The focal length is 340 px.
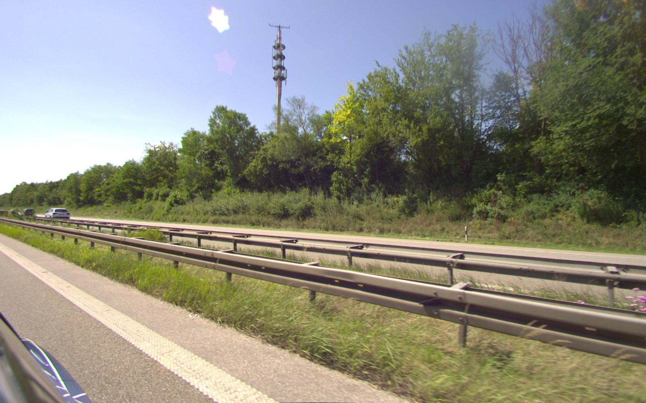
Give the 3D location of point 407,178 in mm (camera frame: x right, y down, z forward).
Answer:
(9010, -2196, 33932)

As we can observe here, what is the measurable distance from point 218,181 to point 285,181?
16.6m

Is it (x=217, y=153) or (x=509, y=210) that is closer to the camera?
(x=509, y=210)

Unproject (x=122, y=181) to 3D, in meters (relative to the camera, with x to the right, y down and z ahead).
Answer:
(-44.19, -4.23, 76.11)

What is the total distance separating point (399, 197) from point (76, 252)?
27.0 meters

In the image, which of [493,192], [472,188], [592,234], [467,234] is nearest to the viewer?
[592,234]

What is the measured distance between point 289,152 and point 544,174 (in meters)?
26.0

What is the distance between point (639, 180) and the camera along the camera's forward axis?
21.3 metres

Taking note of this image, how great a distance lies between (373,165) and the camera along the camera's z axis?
34.4 m

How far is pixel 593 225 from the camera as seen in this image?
2042 centimetres

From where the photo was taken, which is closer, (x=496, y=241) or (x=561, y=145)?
(x=496, y=241)

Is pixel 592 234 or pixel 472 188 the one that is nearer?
pixel 592 234

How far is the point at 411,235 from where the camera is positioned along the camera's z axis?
26691mm

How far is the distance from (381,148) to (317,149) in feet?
29.9

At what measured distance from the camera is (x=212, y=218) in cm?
4676

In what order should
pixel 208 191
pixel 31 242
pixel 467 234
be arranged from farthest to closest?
pixel 208 191 → pixel 467 234 → pixel 31 242

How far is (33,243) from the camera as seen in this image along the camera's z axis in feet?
42.2

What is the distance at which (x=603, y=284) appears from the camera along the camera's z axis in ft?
14.7

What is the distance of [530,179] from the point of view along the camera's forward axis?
2554cm

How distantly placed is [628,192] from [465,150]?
36.0ft

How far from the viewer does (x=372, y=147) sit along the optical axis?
31936 mm

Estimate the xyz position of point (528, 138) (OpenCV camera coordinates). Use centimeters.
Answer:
(1628, -469, 2596)

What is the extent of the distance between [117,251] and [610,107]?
81.6 ft
